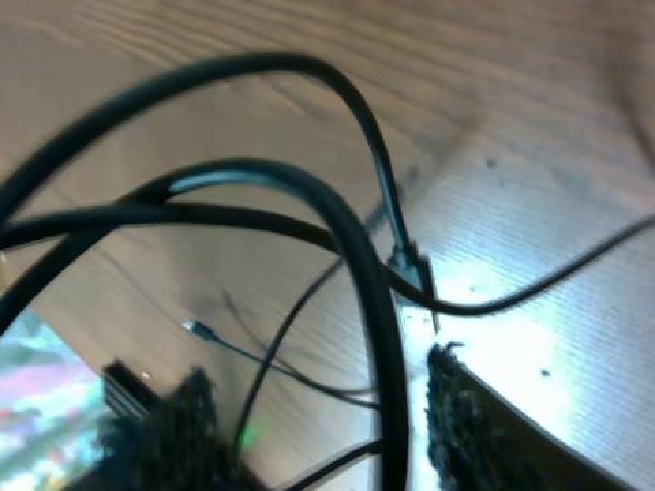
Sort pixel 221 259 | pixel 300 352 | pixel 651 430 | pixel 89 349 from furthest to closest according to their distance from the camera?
1. pixel 89 349
2. pixel 221 259
3. pixel 300 352
4. pixel 651 430

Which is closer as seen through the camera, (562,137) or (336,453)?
(562,137)

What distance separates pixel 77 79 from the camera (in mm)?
472

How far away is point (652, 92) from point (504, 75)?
0.216 ft

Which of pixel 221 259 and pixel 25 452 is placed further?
pixel 25 452

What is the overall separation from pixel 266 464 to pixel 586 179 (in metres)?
0.39

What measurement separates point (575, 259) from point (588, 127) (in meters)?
0.07

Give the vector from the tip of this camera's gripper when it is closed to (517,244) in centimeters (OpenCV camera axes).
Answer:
(11.2, -3.5, 15.9)

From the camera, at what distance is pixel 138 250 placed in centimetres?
48.5

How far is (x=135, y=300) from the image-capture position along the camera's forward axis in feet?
1.70

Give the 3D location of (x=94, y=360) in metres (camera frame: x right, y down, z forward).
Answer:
(-0.338, 0.168, 0.627)

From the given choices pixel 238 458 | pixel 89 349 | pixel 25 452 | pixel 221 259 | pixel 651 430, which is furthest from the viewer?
pixel 25 452

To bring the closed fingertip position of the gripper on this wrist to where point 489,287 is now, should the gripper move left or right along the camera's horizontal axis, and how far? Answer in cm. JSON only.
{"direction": "right", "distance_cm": 10.1}

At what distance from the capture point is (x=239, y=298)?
0.41 m

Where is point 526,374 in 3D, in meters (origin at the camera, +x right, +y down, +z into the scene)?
(0.119, 0.077, 0.270)

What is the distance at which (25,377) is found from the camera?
35.01 inches

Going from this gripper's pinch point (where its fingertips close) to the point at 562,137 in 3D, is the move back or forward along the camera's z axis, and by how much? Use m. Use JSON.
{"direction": "forward", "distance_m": 0.134}

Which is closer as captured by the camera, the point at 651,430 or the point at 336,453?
the point at 651,430

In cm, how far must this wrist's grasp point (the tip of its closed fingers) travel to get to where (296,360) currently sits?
29.6

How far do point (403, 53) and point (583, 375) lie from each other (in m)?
0.21

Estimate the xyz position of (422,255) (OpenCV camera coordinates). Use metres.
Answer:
(0.061, 0.007, 0.290)

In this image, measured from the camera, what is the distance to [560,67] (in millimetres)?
222

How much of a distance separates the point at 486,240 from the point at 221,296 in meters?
0.25

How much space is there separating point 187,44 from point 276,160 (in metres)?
0.13

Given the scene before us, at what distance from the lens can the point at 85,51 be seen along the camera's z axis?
450 mm

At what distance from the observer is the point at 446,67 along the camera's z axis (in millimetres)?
252

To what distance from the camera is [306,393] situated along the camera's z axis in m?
0.39
